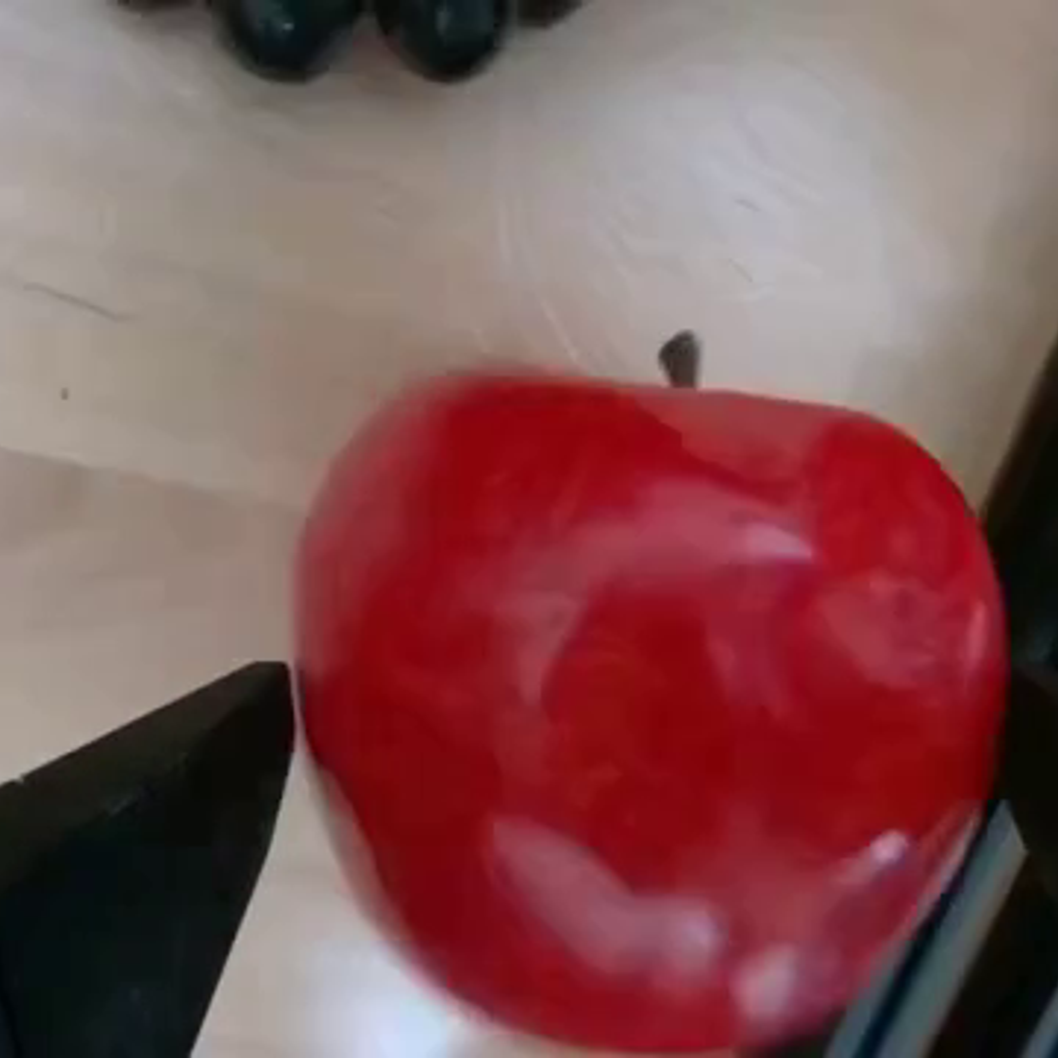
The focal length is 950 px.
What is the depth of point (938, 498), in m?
0.10
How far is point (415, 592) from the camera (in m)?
0.09
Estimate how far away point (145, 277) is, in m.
0.12
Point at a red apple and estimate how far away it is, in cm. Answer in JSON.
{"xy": [662, 706], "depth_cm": 8.4}
